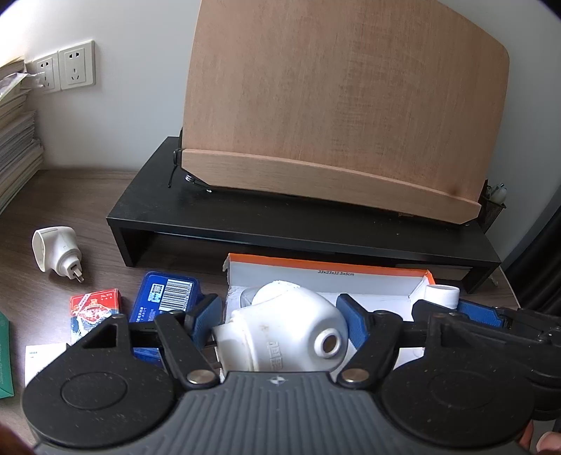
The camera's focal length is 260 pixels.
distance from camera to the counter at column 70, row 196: 336 mm
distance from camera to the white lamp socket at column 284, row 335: 111 mm
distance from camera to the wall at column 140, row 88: 317 mm
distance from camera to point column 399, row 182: 266 mm
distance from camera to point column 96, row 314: 202 mm
